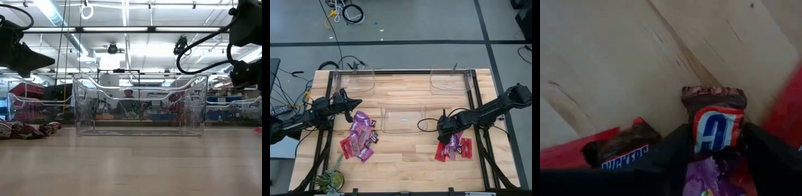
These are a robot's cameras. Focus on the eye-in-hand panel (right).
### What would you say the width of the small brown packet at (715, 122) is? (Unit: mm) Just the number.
29

